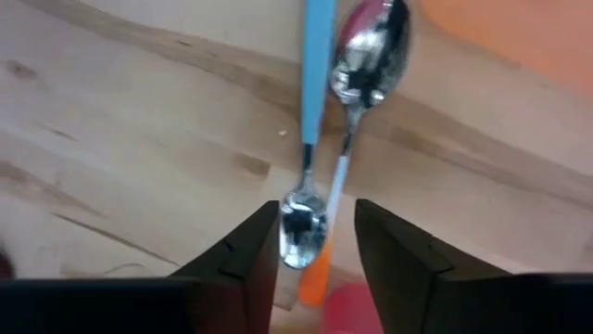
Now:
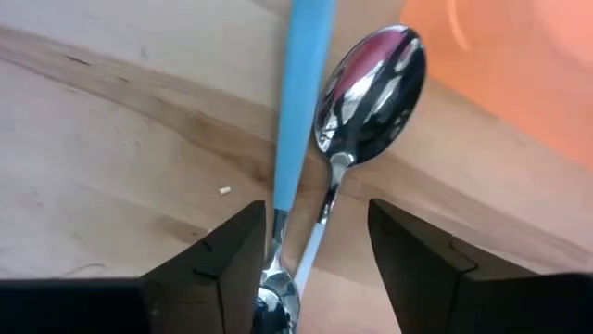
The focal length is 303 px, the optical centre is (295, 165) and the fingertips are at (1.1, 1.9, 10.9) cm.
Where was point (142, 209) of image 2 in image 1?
[225, 149]
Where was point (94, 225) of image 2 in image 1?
[194, 161]
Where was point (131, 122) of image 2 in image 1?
[218, 84]
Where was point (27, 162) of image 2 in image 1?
[153, 117]
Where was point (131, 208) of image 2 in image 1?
[217, 148]
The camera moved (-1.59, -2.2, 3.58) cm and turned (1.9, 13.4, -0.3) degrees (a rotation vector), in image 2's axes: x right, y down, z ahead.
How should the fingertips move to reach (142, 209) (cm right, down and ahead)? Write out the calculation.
Same point in image 1: (225, 149)
Lens distortion: small
Corrected for the turn = (225, 149) rotated by (-1.9, -13.4, 0.3) degrees = (145, 158)
Shift in y = 158 - 209 = -51 px
Pixels from centre = 158 - 165 = -7 px
Depth = (focal length * move down - pixels from centre * move ahead) / shift = (303 * (-2.2) - (-7) * 3.58) / (-51) = (-666.6 - (-25.06)) / (-51) = -641.54 / (-51) = 12.6 cm
Right of the camera = (x - centre x) * depth / focal length = (142 - 295) * 12.6 / 303 = -6.4 cm
Down from the camera = (y - centre y) * depth / focal length = (209 - 165) * 12.6 / 303 = 1.8 cm
From the fingertips = (right, down, depth) - fingertips = (-6.4, 1.8, 12.6) - (1.1, 1.9, 10.9) = (-7.5, -0.1, 1.7) cm
Would closing now pinch that exact spot? no
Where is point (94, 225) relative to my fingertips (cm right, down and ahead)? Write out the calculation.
Same point in image 1: (194, 161)
Lens distortion: small
Corrected for the turn = (194, 161) rotated by (-1.9, -13.4, 0.3) degrees = (107, 170)
Shift in y = 170 - 225 = -55 px
Pixels from centre = 170 - 165 = 5 px
Depth = (focal length * move down - pixels from centre * move ahead) / shift = (303 * (-2.2) - 5 * 3.58) / (-55) = (-666.6 - 17.9) / (-55) = -684.5 / (-55) = 12.4 cm
Right of the camera = (x - centre x) * depth / focal length = (94 - 295) * 12.4 / 303 = -8.2 cm
Down from the camera = (y - centre y) * depth / focal length = (225 - 165) * 12.4 / 303 = 2.5 cm
From the fingertips = (right, down, depth) - fingertips = (-8.2, 2.5, 12.4) - (1.1, 1.9, 10.9) = (-9.3, 0.6, 1.5) cm
Would closing now pinch that exact spot? no
